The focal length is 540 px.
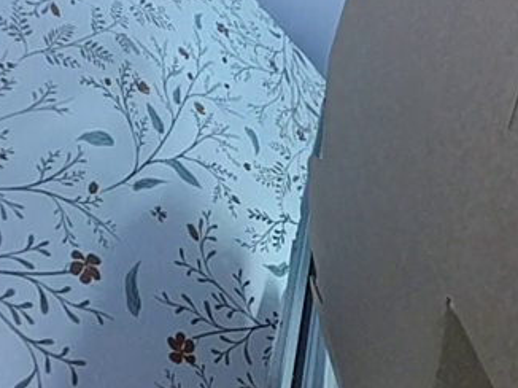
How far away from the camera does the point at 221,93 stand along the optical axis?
44.4 centimetres

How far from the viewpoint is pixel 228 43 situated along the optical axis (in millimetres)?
503

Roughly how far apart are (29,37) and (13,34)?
11 mm

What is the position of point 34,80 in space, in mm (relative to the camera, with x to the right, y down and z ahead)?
(-127, -61, 283)

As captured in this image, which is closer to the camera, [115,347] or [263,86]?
[115,347]

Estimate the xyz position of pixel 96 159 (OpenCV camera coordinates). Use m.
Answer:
(-0.091, -0.018, 0.292)

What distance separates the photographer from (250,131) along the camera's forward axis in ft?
1.47

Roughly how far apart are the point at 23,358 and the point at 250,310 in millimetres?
155

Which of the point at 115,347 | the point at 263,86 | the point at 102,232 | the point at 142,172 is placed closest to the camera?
the point at 115,347

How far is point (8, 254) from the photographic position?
21.8 cm

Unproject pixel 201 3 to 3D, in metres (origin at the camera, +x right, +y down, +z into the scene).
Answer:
(-0.060, -0.183, 0.504)

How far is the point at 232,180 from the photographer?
38.7 cm

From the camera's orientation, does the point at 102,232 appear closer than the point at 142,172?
Yes

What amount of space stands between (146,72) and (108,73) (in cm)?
4.0

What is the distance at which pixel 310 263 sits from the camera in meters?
0.41

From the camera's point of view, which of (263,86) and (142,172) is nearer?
(142,172)

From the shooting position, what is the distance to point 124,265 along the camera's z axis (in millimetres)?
269

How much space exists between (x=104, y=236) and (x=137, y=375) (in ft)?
0.24

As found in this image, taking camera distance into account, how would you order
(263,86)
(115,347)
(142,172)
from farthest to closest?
(263,86) > (142,172) > (115,347)

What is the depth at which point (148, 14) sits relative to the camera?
0.42 m

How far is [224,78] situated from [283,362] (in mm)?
248

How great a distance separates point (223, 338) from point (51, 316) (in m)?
0.10

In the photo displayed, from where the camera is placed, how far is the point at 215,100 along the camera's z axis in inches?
16.84
